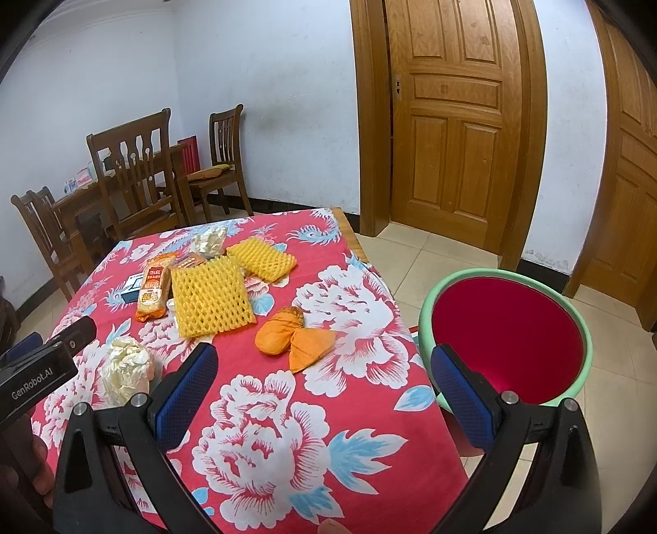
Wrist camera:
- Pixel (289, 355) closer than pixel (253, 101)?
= Yep
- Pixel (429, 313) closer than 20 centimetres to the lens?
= Nope
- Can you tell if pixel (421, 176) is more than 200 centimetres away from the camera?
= Nope
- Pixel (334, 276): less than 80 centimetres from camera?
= Yep
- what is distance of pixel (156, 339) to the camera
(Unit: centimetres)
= 24
